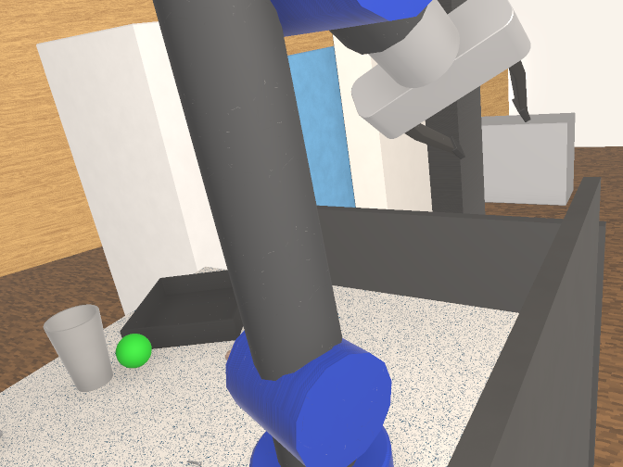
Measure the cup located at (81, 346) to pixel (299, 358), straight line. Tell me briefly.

0.416 m or so.

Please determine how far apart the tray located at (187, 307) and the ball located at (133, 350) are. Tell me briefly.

I'd say 0.185 m.

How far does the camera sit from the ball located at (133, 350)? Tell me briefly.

That's 0.763 m.

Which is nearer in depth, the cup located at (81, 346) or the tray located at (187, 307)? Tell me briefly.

Looks like the cup.

